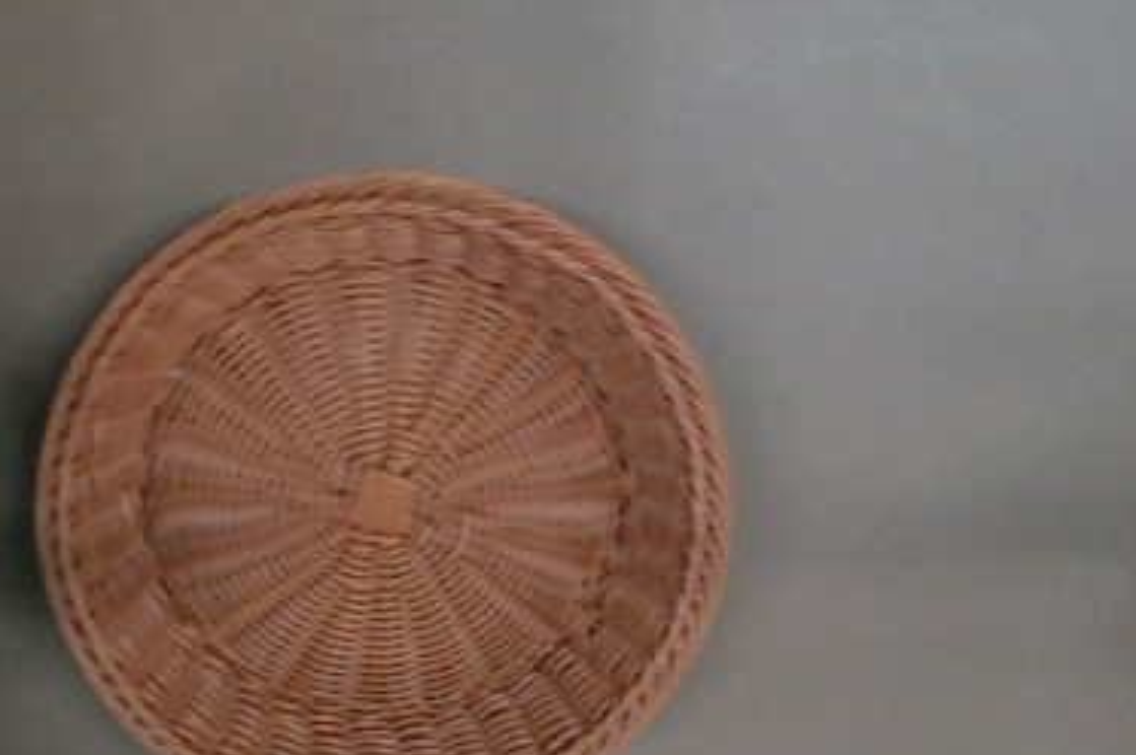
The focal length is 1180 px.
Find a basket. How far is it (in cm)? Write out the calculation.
Location: (382, 497)
Endpoints: (38, 503), (729, 503)
Size in the image = 729 − 38 = 691 px
Real size ≈ 29.0 cm
Distance = focal length × real size / size in the image = 1180 × 29.0 / 691 = 49.5 cm
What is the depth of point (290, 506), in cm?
53.9
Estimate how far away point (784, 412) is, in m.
0.548
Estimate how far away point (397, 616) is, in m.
0.553
